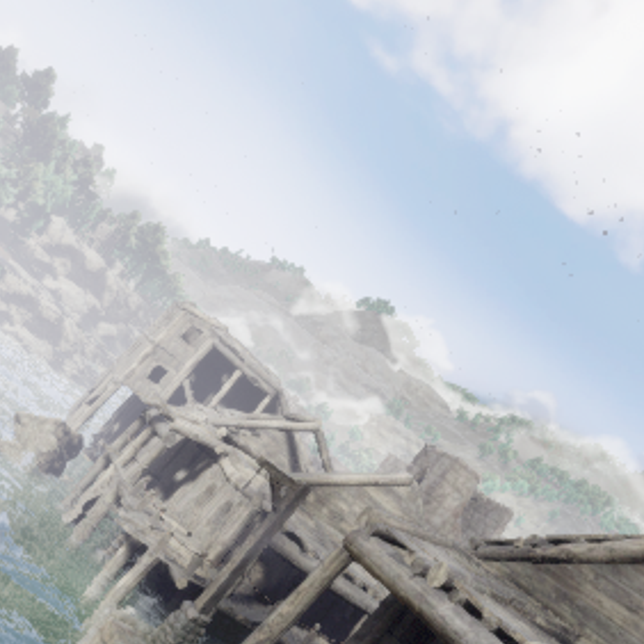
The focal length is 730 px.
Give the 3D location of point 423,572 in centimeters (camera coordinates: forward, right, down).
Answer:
(1136, 167, 413)

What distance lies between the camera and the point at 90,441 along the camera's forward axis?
45.1m

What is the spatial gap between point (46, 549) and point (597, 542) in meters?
16.4

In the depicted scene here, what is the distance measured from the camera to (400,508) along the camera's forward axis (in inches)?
962

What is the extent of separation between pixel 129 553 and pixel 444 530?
24097 millimetres

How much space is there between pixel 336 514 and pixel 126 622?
969 centimetres

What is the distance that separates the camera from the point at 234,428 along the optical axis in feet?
104

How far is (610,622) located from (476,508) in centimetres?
3701

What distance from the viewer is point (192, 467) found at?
28.2 meters

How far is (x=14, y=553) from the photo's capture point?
19.6m

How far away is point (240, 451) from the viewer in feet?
88.5

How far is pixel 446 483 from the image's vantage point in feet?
133

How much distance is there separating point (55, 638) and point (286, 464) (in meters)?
21.9

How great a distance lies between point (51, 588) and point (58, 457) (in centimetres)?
1490

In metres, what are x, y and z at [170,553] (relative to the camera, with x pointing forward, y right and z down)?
(20.46, -4.35, 6.78)

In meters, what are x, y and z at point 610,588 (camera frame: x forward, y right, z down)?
(11.37, 4.82, 4.46)

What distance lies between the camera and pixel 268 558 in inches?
882

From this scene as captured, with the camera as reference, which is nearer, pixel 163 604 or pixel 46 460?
pixel 163 604

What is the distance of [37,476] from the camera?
29408 millimetres
